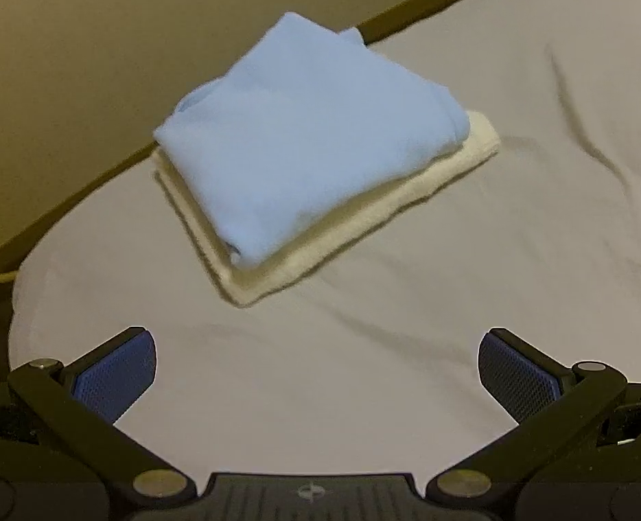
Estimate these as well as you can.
How much farther from the viewer is the spot at (397, 210) than the spot at (432, 342)? (in cm)
=> Estimated 7.7 centimetres.
What is the depth value of the spot at (99, 31)? (in cm)
=> 121.6 centimetres.
what's the real distance the spot at (432, 342) to the spot at (42, 67)
(in cm)
=> That's roughly 128.5 centimetres.
What depth would a depth sensor at the camera report for the spot at (55, 340)? (in cm)
=> Its depth is about 51.6 centimetres.
Check whether the distance from the camera to the spot at (416, 95) exceeds 20 centimetres.
=> yes
Say whether the spot at (42, 67) sits closer to the lens than the spot at (403, 353) does.
=> no
I'm wondering how far the spot at (55, 340) is from the spot at (403, 353). (in cm)
=> Around 37.4 centimetres, point to point.
